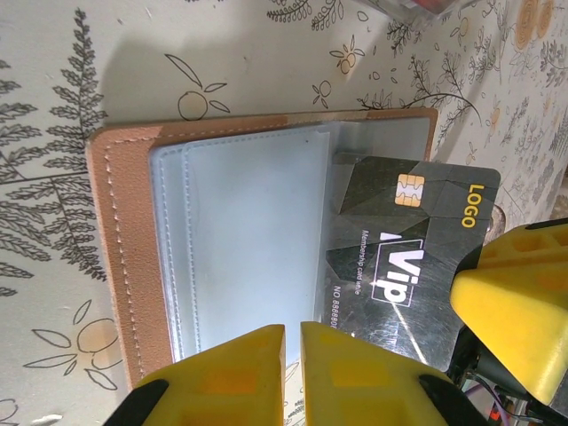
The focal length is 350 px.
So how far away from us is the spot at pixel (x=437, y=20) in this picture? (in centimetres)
15.8
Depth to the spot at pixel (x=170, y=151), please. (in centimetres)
8.1
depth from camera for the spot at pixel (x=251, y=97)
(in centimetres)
10.3
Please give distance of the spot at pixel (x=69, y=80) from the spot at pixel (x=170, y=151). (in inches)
1.0
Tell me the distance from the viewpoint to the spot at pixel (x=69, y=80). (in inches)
2.8
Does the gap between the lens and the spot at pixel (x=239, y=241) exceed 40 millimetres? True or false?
True
